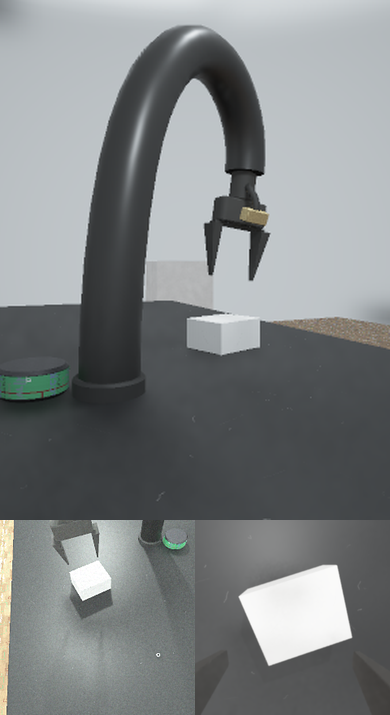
Is the box seen at (298, 613) nearer the camera than the spot at (352, 584) is? Reply YES or NO.

YES

distance from camera to the spot at (253, 649)? I need it in millimeters. Roughly is fine.

252 millimetres

At what distance from the camera does the spot at (377, 529) appear? I need it in millimeters. Roughly is fine.

214 millimetres

how far between the box seen at (298, 613) and the spot at (265, 564)
I need it in millimeters. Roughly is fine.

84 millimetres

Next, the distance between the spot at (377, 529) and the spot at (293, 614). I need it in millimeters. Roughly is fine.

164 millimetres

Give the depth of the spot at (293, 614) relative to the camera. I need it in millimeters. Roughly is fine.

182 millimetres

camera to the spot at (265, 564) distance pls
I need it in millimeters. Roughly is fine.

216 millimetres

Measure the spot at (284, 690) to the spot at (253, 649), straight line. I need it in millimeters. Roughly is fine.

92 millimetres

